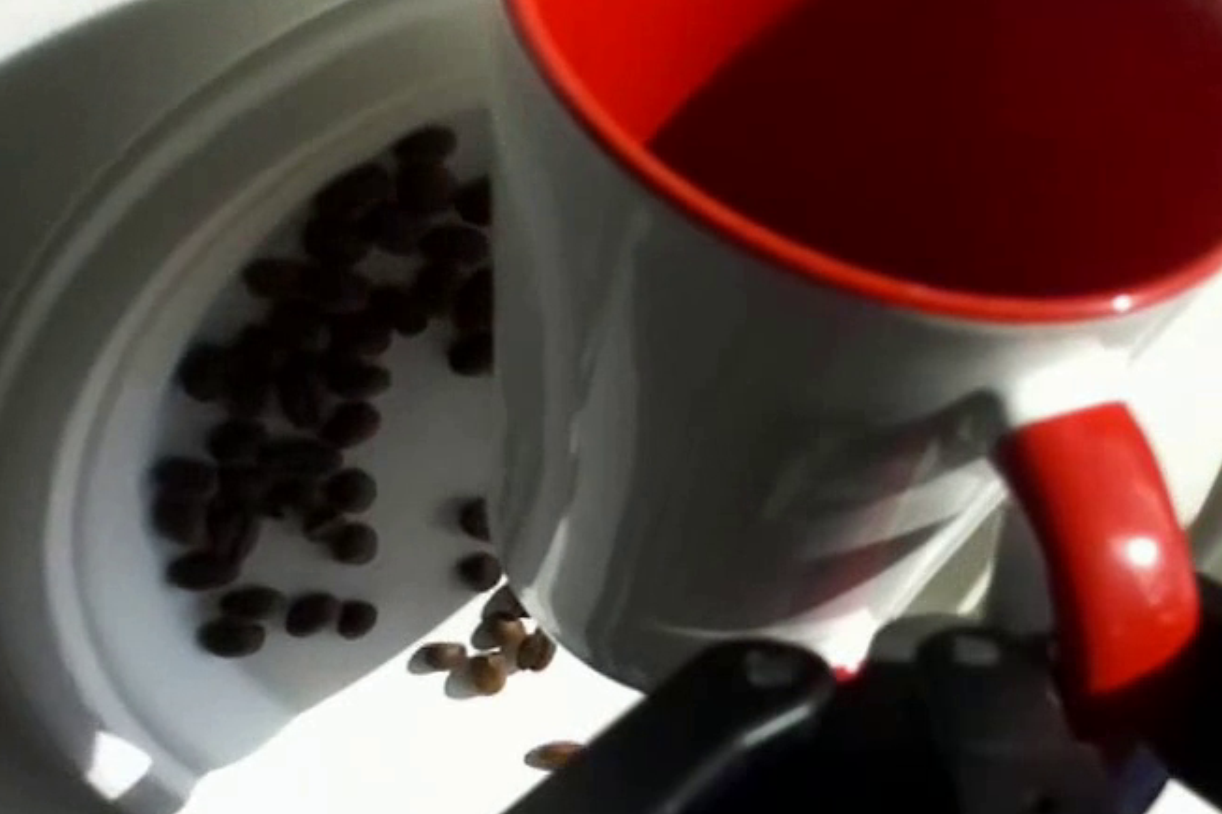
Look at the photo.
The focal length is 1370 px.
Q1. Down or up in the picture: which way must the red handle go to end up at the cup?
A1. Up

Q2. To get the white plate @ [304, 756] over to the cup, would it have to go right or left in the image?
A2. Right

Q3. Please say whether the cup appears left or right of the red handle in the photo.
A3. Left

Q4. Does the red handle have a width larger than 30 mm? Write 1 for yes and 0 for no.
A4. 0

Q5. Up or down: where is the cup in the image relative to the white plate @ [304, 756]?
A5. Up

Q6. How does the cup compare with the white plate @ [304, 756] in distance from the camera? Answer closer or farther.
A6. Closer

